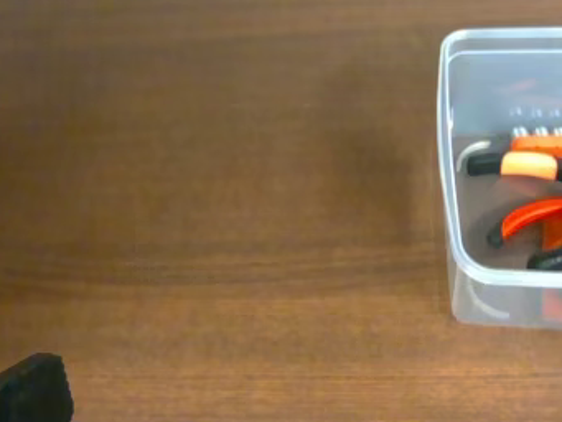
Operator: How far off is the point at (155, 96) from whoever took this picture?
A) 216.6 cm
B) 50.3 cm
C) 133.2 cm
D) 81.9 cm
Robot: B)
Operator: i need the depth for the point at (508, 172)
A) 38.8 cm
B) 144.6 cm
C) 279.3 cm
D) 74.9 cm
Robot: A)
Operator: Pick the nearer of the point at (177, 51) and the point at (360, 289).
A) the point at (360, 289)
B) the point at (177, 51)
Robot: A)
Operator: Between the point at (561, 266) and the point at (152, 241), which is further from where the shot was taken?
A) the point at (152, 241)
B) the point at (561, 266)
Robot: A)
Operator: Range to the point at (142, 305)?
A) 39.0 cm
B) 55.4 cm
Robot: A)
